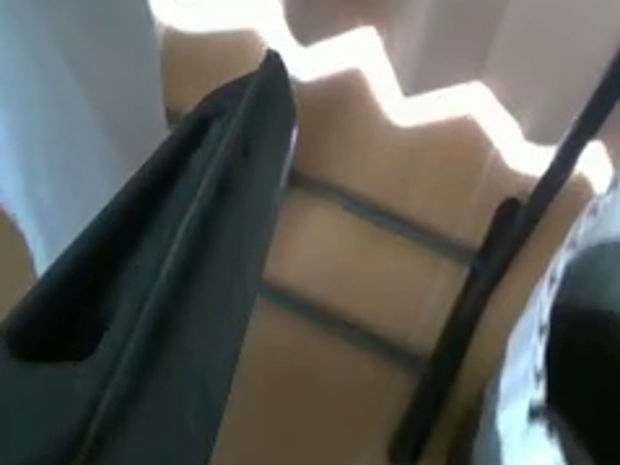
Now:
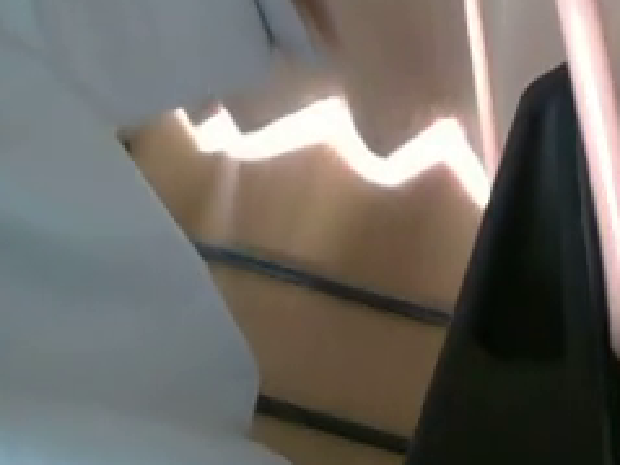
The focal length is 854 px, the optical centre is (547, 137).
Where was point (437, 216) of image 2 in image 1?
[345, 117]
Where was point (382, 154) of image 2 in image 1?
[305, 44]
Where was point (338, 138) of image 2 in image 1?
[265, 26]
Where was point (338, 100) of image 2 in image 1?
out of view
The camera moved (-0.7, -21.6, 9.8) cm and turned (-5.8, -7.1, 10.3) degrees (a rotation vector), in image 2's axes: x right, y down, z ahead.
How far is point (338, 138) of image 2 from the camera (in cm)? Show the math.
Match in image 1: (265, 26)
Lens distortion: small
With the camera's turn undone = (265, 26) rotated by (5.8, 7.1, -10.3) degrees = (352, -15)
Parallax in y = -15 - 138 = -153 px
Pixels from centre = -15 - 137 = -152 px
Depth = (focal length × move down - pixels from centre × move ahead) / parallax = (854 × (-21.6) - (-152) × 9.8) / (-153) = (-18446.4 - (-1489.6)) / (-153) = -16956.8 / (-153) = 110.8 cm
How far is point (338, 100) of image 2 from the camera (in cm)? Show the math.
Match in image 1: out of view, so can't triangulate
Depth ≈ 108.9 cm
